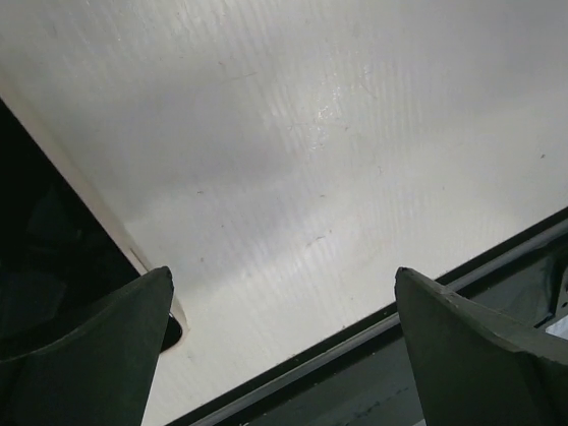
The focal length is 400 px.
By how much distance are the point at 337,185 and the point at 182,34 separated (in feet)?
0.32

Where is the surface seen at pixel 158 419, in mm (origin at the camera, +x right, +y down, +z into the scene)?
(-76, 125, 235)

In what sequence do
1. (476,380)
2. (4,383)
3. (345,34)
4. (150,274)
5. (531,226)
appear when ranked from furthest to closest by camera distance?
(531,226) > (345,34) > (150,274) > (476,380) > (4,383)

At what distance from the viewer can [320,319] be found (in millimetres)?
246

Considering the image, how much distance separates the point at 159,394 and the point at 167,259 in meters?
0.09

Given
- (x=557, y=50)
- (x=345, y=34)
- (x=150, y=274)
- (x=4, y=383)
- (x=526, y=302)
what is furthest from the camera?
(x=526, y=302)

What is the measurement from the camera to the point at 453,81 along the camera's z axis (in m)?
0.20

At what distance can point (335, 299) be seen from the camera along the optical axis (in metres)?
0.24

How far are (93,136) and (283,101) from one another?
2.99 inches

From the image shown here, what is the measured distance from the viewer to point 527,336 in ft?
0.27

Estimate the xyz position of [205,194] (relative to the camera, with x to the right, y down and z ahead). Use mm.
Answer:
(-35, -8, 177)

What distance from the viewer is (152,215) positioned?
0.17 metres

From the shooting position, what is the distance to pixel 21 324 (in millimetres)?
164

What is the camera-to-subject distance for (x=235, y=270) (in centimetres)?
20.3

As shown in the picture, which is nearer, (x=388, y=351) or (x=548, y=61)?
(x=548, y=61)

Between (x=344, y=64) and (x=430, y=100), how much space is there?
0.174 ft

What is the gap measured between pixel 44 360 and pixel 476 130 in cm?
22.3

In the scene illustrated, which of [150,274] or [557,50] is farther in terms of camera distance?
[557,50]

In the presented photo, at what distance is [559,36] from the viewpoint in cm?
20.9

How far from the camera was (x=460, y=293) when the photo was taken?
0.29 meters

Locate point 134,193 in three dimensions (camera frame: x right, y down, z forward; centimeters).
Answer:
(-6.1, -0.8, 16.5)

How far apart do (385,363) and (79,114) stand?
0.26m

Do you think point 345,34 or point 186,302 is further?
point 186,302
